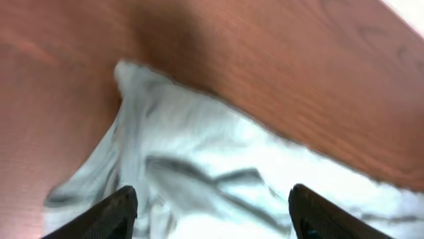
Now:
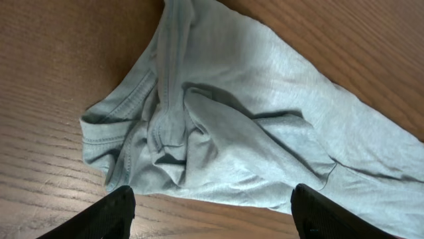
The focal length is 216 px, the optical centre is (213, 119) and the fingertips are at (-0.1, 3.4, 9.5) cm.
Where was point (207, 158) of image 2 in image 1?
[168, 228]
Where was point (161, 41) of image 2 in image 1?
[121, 128]
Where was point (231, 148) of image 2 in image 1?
[189, 217]
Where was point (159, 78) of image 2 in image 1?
[121, 155]
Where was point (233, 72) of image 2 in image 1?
[190, 144]
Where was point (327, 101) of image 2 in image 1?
[280, 157]
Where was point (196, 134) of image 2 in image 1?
[156, 207]
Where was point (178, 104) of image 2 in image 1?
[141, 177]
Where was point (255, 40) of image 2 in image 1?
[208, 114]
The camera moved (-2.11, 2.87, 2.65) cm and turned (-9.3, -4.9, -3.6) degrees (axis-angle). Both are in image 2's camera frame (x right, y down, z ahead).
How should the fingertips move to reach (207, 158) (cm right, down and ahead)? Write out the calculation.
In image 1: (168, 228)
Lens distortion: small
With the camera's turn undone = (168, 228) rotated by (9.3, 4.9, 3.6) degrees = (184, 184)
Disparity in y = 184 - 158 = 26 px
Pixels from centre = 184 - 119 = 65 px
Depth = (focal length × move down - pixels from centre × move ahead) / disparity = (216 × 2.87 - 65 × 2.65) / 26 = (619.92 - 172.25) / 26 = 447.67 / 26 = 17.2 cm
Right of the camera = (x - centre x) × depth / focal length = (207 - 213) × 17.2 / 216 = -0.5 cm
Down from the camera = (y - centre y) × depth / focal length = (158 - 119) × 17.2 / 216 = 3.1 cm
From the fingertips = (right, down, depth) - fingertips = (-0.5, 3.1, 17.2) - (-0.1, 3.4, 9.5) = (-0.4, -0.3, 7.7) cm
Would the fingertips close on that exact spot? no
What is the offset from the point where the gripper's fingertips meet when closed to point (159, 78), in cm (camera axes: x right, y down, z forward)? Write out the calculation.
In image 1: (121, 155)
Lens distortion: small
With the camera's turn undone = (121, 155) rotated by (9.3, 4.9, 3.6) degrees = (142, 114)
Disparity in y = 114 - 78 = 36 px
Pixels from centre = 114 - 119 = -5 px
Depth = (focal length × move down - pixels from centre × move ahead) / disparity = (216 × 2.87 - (-5) × 2.65) / 36 = (619.92 - (-13.25)) / 36 = 633.17 / 36 = 17.6 cm
Right of the camera = (x - centre x) × depth / focal length = (159 - 213) × 17.6 / 216 = -4.4 cm
Down from the camera = (y - centre y) × depth / focal length = (78 - 119) × 17.6 / 216 = -3.3 cm
From the fingertips = (right, down, depth) - fingertips = (-4.4, -3.3, 17.6) - (-0.1, 3.4, 9.5) = (-4.3, -6.7, 8.1) cm
Would the fingertips close on that exact spot? no
